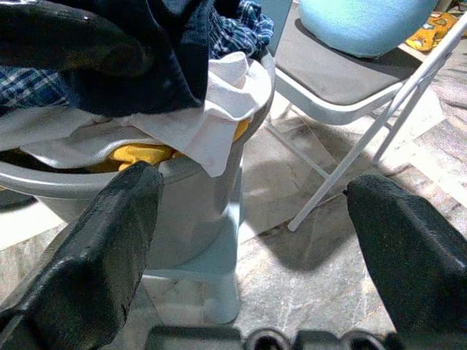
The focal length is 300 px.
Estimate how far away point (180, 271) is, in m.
0.494
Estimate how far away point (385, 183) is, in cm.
9.1
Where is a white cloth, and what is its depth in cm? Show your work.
Position in the image: (66, 138)
Endpoints: (44, 162), (265, 103)
Size in pixels = √((265 - 44)² + (162 - 103)²) = 229 px
Real size ≈ 17.5 cm
Depth = focal length · real size / size in pixels = 300 · 17.5 / 229 = 22.9 cm
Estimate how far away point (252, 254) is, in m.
0.804
